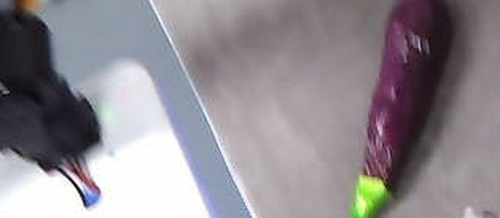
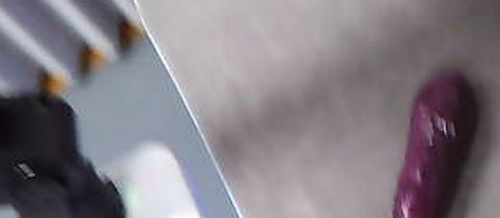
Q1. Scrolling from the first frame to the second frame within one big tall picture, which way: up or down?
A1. up

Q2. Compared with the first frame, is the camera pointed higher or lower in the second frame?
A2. higher

